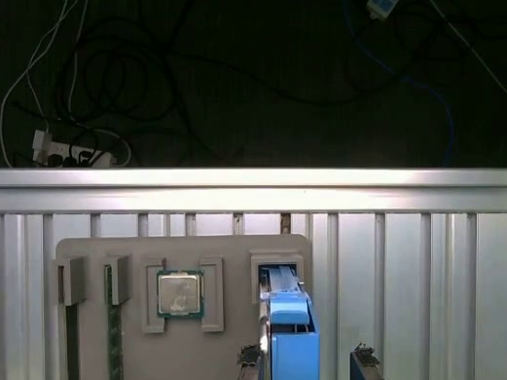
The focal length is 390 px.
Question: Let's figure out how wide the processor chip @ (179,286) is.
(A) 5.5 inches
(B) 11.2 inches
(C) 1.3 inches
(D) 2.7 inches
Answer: (C) 1.3 inches

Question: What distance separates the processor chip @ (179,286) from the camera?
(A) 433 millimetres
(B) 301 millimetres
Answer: (B) 301 millimetres

